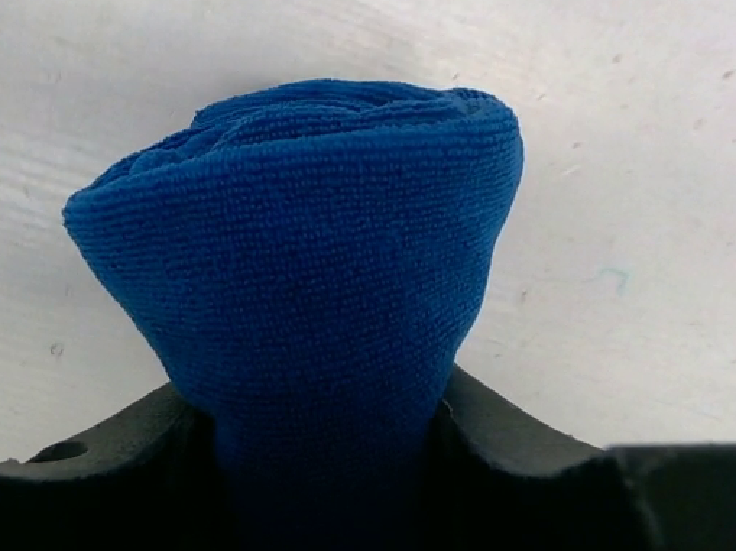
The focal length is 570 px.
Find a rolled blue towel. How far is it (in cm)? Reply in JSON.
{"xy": [313, 262], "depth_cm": 8.1}
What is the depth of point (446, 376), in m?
0.10
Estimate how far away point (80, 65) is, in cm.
16.0
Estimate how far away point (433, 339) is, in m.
0.09
